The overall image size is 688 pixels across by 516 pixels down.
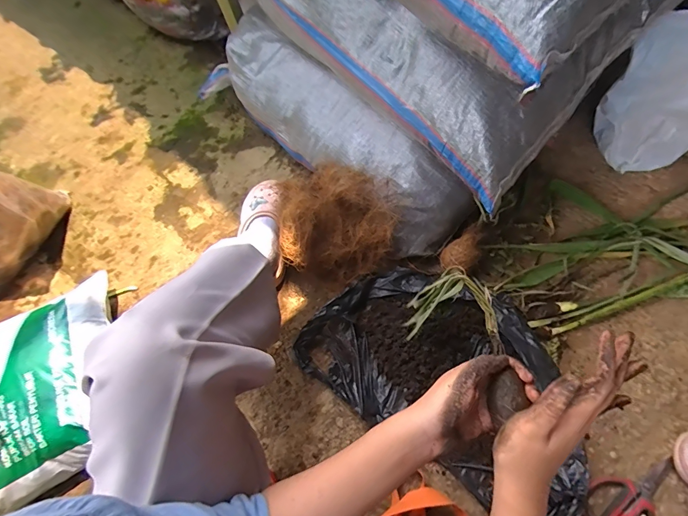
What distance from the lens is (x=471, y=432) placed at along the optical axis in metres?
0.355

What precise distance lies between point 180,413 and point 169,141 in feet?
2.987

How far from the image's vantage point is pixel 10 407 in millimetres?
581

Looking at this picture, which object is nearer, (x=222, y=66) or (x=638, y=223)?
(x=638, y=223)

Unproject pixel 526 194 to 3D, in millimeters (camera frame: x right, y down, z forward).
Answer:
(412, -143, 797)

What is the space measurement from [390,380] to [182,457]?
41.1 centimetres

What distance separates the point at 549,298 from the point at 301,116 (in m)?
0.657

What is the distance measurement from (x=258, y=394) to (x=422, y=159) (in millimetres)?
539

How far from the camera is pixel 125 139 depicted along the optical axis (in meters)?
1.028

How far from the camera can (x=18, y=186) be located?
2.520 feet

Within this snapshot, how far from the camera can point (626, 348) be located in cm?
31.4

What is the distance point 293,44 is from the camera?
32.31 inches

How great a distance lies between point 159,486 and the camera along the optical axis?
324 millimetres

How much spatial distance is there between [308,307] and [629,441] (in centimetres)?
59.4

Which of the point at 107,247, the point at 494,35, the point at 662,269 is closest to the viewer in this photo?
the point at 494,35

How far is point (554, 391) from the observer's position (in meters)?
0.277

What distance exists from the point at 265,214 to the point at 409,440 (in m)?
0.537

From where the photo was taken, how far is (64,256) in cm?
84.1

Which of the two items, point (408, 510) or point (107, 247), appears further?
point (107, 247)

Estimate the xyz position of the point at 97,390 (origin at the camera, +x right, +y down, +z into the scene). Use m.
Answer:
(-0.199, 0.107, 0.304)

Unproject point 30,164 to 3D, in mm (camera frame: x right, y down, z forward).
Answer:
(-866, -260, 1026)

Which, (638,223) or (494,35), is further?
(638,223)

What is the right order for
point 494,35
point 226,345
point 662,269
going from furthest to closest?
1. point 662,269
2. point 494,35
3. point 226,345
